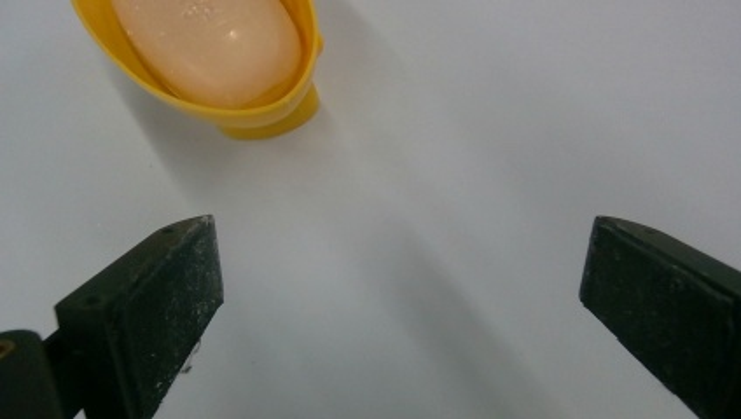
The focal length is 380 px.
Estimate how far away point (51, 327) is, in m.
0.15
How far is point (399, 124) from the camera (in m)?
0.18
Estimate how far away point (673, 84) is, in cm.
18.3
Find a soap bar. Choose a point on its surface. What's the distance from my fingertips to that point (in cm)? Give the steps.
Where the fingertips would meet: pixel (399, 231), depth ≈ 11.2 cm
Soap bar: pixel (217, 48), depth ≈ 13.7 cm
Ahead = object depth - fingertip depth = 13.7 - 11.2 = 2.5 cm
Right of the fingertips ≈ -6.4 cm
Down from the fingertips ≈ -6.5 cm
Distance = sqrt(ahead^2 + right^2 + down^2) = sqrt(2.5^2 + (-6.4)^2 + (-6.5)^2) = 9.5 cm
